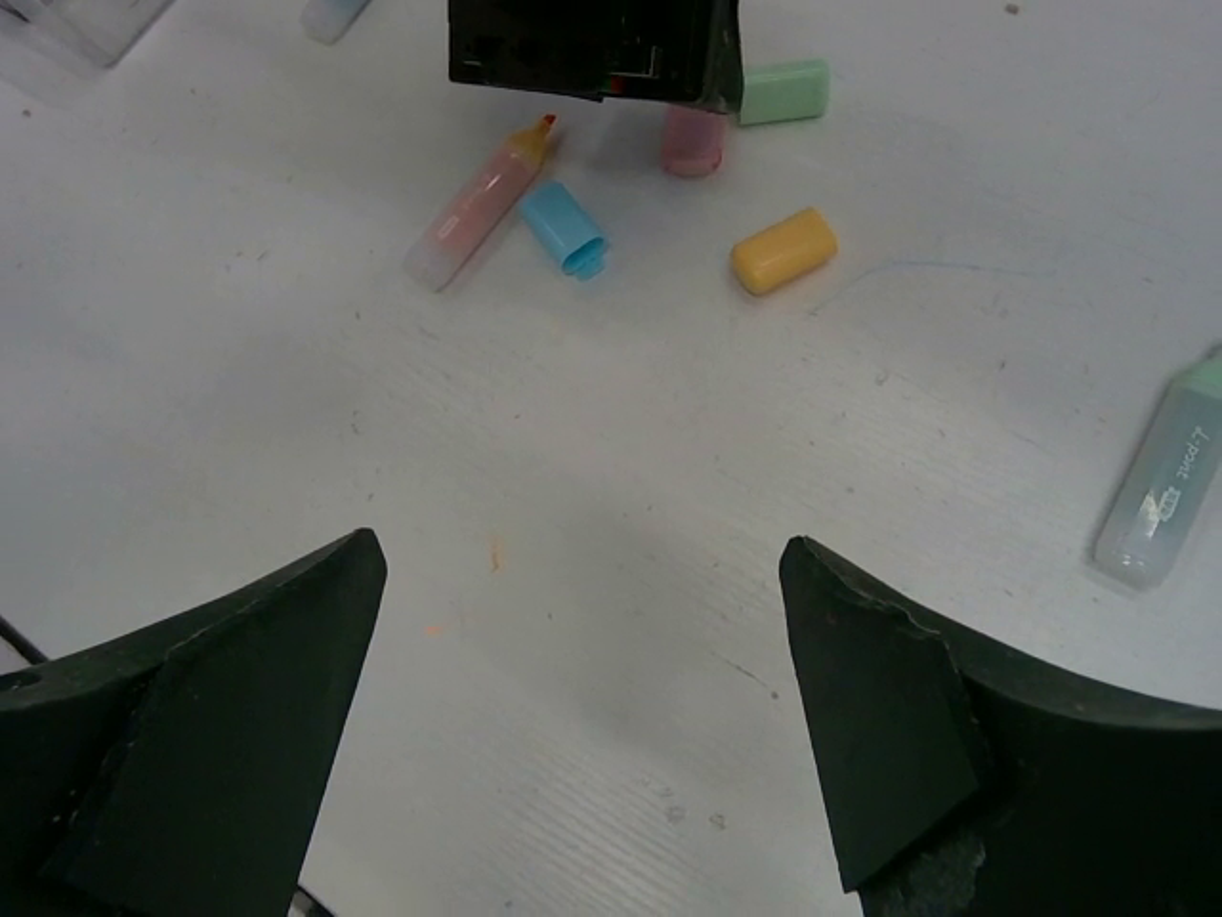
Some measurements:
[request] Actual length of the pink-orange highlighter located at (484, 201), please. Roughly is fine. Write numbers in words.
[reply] Four inches
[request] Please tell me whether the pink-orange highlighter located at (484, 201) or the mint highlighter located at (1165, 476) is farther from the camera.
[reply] The pink-orange highlighter
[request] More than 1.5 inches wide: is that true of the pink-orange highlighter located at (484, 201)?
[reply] Nope
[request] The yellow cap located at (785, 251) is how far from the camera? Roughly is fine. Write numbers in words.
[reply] Twelve inches
